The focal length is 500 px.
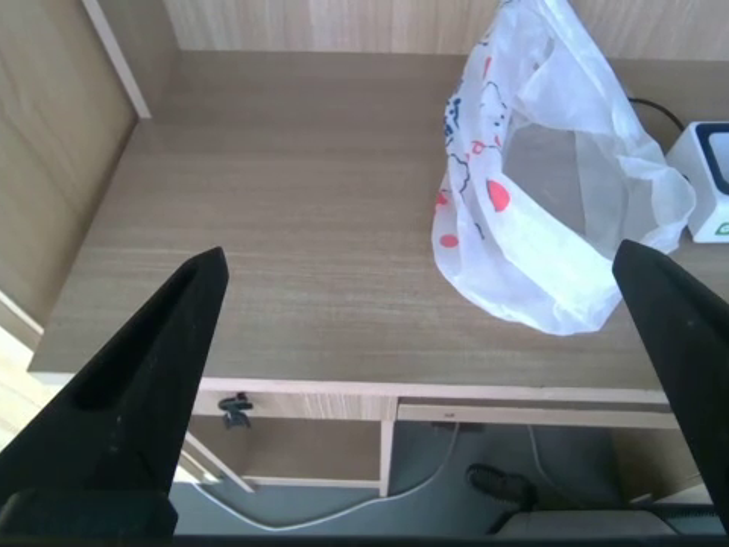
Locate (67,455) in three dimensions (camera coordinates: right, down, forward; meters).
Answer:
(-0.042, 0.026, 0.072)

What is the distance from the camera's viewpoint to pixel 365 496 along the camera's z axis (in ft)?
3.252

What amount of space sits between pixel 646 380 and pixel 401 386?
19.7 cm

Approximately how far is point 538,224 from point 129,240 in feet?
1.216

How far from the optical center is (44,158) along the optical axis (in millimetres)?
455

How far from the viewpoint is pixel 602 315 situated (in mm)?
410

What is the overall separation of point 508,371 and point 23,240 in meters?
0.425

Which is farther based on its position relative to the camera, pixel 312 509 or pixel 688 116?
pixel 312 509

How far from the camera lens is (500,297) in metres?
0.404

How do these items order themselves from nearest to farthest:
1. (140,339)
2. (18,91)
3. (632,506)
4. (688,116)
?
(140,339) → (18,91) → (688,116) → (632,506)

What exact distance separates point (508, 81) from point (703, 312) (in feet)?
1.289

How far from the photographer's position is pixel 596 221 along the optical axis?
0.497 meters

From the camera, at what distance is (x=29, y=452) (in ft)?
0.235

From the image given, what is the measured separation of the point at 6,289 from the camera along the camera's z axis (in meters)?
0.424

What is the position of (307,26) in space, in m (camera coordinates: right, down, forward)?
(-0.072, -0.306, 0.635)

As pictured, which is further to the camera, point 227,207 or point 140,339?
point 227,207

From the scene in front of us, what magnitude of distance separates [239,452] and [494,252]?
25.69 inches

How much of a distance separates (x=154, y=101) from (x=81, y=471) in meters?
0.605

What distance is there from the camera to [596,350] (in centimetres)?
42.0

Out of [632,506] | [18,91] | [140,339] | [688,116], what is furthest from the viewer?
[632,506]

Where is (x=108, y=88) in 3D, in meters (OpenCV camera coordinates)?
(-0.271, -0.194, 0.539)

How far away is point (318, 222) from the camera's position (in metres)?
0.499

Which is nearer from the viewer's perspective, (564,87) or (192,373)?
(192,373)
